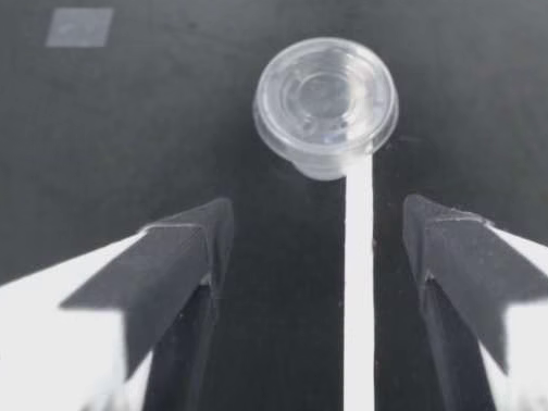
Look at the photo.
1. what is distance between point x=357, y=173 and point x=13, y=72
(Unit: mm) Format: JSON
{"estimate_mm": 136}
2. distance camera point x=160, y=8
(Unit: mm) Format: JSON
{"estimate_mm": 277}
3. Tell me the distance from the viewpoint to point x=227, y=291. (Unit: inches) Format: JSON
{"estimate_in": 8.9}
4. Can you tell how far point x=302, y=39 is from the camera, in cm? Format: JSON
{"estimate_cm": 26.6}
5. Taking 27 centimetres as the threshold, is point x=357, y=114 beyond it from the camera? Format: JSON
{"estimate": false}
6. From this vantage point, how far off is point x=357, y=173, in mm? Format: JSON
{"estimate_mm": 241}
